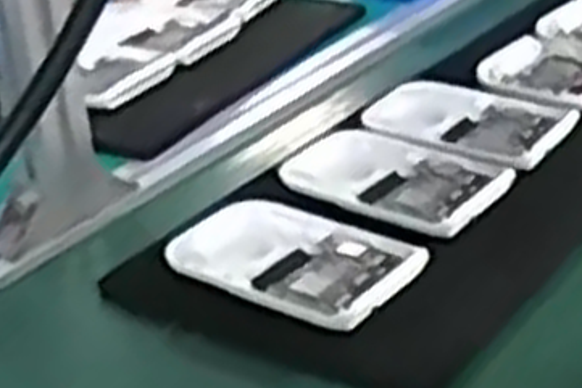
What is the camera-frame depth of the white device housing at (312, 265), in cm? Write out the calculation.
Edge pixels: (185, 229), (398, 294)
Physical span parallel to the image plane ~ 14.1 cm
Span in the image = sqrt((398 - 185)**2 + (294 - 229)**2) = 223 px
Focal length ~ 1290 px
Distance = focal length * physical span / span in the image = 1290 * 14.1 / 223 = 81.6 cm
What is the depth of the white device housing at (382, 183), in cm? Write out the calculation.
Edge pixels: (293, 155), (489, 207)
Physical span parallel to the image plane ~ 14.4 cm
Span in the image = sqrt((489 - 293)**2 + (207 - 155)**2) = 203 px
Distance = focal length * physical span / span in the image = 1290 * 14.4 / 203 = 91.5 cm
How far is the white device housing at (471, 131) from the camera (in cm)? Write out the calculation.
Edge pixels: (371, 103), (560, 143)
Physical span parallel to the image plane ~ 14.5 cm
Span in the image = sqrt((560 - 371)**2 + (143 - 103)**2) = 193 px
Distance = focal length * physical span / span in the image = 1290 * 14.5 / 193 = 96.9 cm
